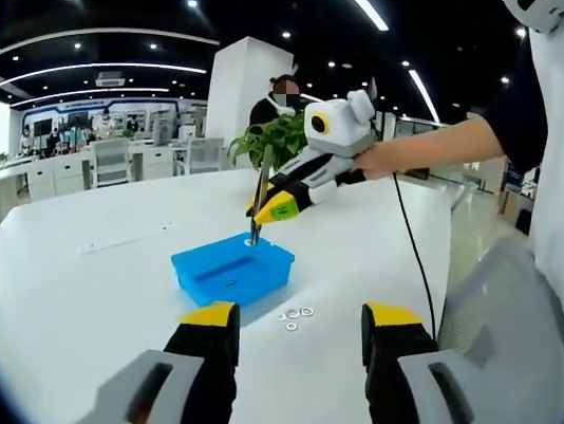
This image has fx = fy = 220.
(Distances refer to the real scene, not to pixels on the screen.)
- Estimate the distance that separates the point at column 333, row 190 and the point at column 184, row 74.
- 5.87 m
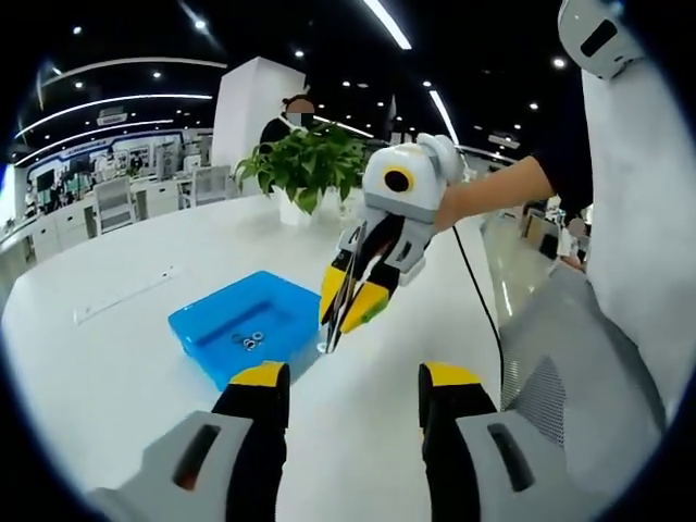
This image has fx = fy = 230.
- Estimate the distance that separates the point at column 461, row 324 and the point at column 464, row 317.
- 0.03 m
